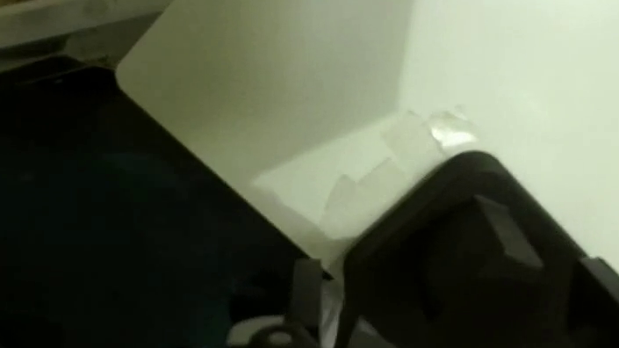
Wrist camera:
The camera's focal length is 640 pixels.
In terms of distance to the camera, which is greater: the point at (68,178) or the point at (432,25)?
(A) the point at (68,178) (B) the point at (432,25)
A
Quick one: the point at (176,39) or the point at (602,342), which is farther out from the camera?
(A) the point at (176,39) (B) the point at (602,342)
A
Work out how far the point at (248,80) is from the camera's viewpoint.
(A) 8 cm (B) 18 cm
B
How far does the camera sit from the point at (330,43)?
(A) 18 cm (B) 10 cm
A
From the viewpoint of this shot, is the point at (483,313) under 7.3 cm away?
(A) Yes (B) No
B
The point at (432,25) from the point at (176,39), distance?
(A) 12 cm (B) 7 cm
B
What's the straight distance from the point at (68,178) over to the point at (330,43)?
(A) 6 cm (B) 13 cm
B
